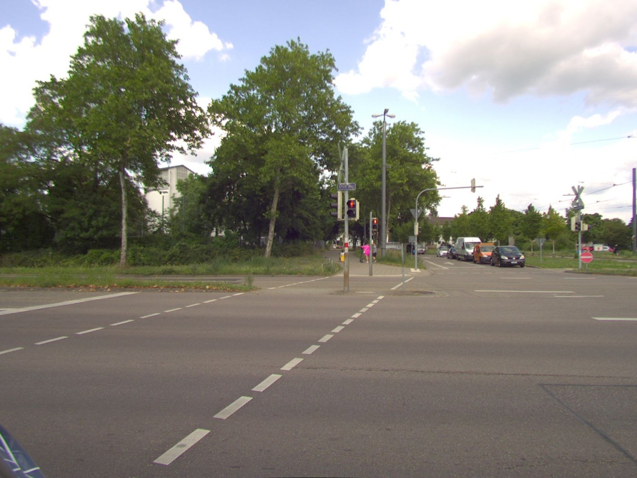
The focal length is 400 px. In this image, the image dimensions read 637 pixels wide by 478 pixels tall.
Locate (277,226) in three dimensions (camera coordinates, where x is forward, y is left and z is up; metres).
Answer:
(32.27, 3.34, 0.99)

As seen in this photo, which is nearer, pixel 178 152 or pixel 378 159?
pixel 178 152

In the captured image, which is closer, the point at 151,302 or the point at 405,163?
the point at 151,302

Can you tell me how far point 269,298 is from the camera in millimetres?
10786

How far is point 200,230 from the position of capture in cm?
3412

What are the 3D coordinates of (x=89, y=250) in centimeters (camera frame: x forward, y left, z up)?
(2965, 1717, -85)

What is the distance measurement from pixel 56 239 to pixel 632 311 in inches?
1197

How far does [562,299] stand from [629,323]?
11.6 feet

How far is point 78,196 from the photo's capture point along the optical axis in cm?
2621

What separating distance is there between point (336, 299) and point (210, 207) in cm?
2436

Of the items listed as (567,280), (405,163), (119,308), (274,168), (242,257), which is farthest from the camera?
(405,163)

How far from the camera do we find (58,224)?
98.1 ft

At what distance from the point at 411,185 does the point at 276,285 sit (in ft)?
84.8

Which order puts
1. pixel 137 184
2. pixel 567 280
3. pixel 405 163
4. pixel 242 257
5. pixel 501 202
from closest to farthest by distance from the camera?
pixel 567 280
pixel 242 257
pixel 137 184
pixel 405 163
pixel 501 202

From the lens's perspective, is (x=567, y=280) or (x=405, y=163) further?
(x=405, y=163)

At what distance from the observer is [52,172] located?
1018 inches

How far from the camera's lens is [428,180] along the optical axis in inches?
1413

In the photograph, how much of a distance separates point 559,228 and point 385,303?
4906 cm

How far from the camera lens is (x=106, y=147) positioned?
19.5 metres

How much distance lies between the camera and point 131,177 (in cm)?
3143

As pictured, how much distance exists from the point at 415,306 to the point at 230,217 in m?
24.7

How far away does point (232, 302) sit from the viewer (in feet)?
32.6

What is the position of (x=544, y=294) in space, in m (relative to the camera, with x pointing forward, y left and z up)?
(11.57, -6.54, -1.56)
